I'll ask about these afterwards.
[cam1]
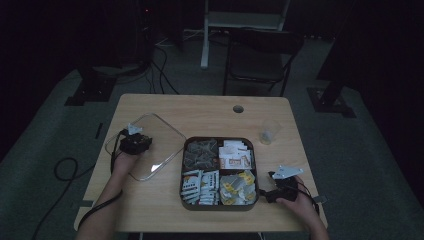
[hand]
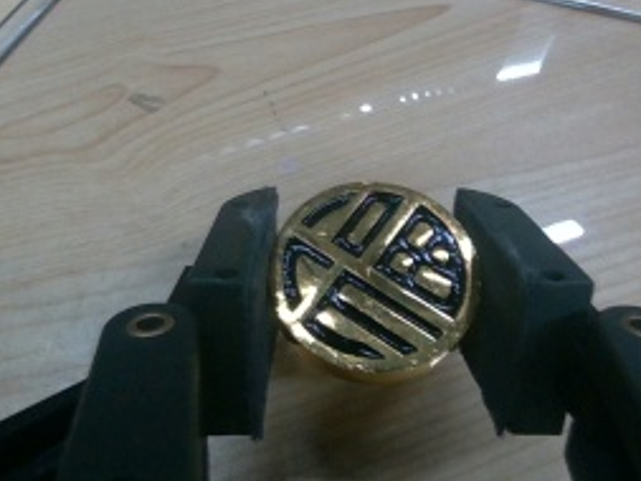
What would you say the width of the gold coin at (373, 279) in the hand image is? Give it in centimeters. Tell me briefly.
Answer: Best guess: 3 cm.
